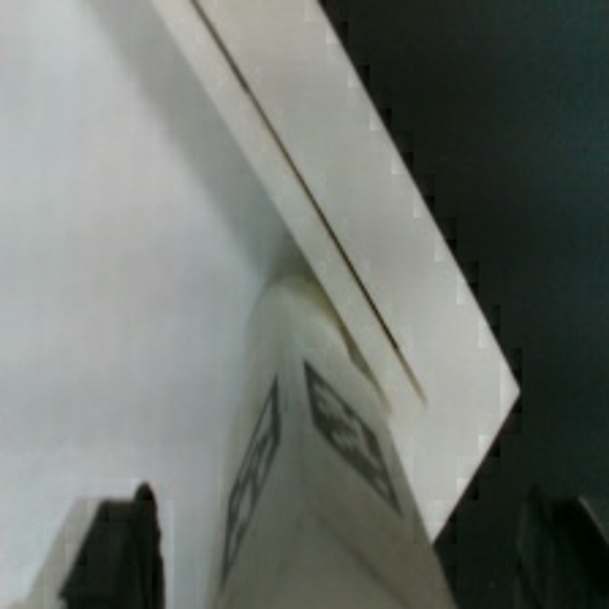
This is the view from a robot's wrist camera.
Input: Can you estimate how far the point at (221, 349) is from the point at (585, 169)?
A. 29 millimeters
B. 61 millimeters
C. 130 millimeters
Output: C
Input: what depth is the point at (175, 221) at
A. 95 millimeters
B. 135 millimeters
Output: B
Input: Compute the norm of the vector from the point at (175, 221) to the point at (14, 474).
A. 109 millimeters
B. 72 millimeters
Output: B
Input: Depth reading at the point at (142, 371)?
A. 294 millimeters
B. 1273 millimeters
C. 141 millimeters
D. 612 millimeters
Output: C
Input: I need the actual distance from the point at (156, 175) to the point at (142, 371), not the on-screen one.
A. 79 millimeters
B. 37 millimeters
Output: B
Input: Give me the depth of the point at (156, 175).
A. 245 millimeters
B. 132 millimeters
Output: B
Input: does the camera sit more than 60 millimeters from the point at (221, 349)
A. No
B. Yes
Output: B
